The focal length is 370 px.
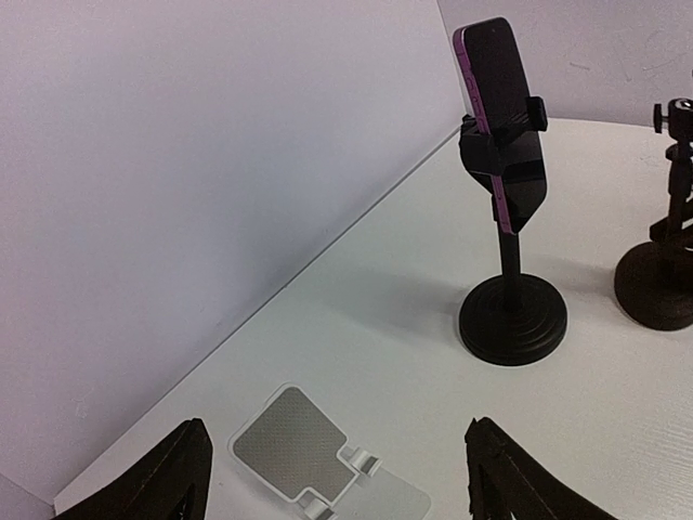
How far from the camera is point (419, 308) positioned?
407 millimetres

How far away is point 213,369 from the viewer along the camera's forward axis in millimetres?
441

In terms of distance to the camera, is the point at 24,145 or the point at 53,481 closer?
the point at 24,145

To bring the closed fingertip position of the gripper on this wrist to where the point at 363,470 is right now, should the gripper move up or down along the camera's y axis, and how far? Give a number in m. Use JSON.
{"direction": "down", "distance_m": 0.107}

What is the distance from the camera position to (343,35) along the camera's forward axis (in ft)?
1.79

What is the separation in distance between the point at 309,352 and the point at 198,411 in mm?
154

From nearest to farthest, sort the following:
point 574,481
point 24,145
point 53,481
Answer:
1. point 574,481
2. point 24,145
3. point 53,481

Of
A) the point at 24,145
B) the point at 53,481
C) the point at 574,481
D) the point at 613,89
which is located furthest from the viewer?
the point at 613,89

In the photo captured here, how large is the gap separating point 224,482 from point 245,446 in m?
0.16

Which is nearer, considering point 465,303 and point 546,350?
point 546,350

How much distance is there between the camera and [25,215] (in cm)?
29.9

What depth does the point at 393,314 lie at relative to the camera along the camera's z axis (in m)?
0.41

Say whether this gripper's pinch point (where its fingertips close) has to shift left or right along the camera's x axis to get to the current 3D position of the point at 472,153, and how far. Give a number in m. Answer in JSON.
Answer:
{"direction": "right", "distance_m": 0.087}

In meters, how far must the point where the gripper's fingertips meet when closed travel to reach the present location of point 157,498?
0.05

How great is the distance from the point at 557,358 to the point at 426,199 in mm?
352

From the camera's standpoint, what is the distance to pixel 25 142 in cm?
28.3

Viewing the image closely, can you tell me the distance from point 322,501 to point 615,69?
852 mm

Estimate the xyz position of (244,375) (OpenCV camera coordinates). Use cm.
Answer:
(-11.1, 14.7, 41.7)

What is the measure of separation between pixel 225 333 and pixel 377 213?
30.5 centimetres

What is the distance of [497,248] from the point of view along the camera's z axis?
43.6cm

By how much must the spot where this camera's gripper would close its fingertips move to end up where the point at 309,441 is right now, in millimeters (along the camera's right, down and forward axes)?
(-18, 73, 132)

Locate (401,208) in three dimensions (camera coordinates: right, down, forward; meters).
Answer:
(0.105, -0.072, 0.589)

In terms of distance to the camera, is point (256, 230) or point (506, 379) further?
point (256, 230)

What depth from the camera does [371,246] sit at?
537mm

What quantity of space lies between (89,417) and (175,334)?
17.3cm

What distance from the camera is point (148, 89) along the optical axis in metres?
0.37

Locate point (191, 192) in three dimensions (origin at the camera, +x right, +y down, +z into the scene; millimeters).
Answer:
(-183, -77, 436)
